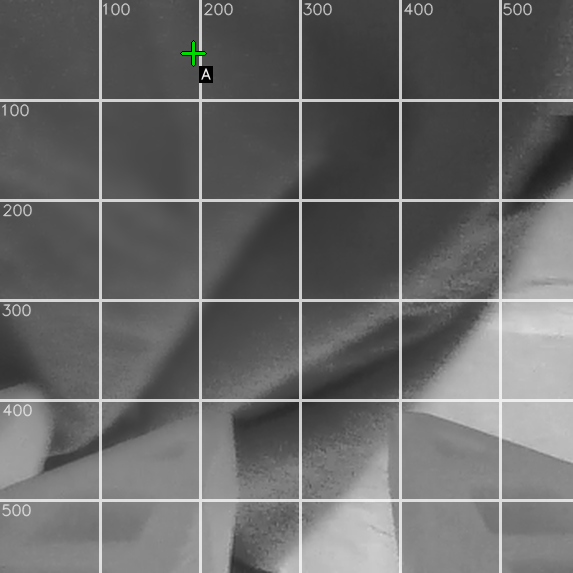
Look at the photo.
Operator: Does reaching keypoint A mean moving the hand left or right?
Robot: Left
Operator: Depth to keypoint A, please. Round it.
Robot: About 14 cm
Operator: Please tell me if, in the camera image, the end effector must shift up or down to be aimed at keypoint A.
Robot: Up
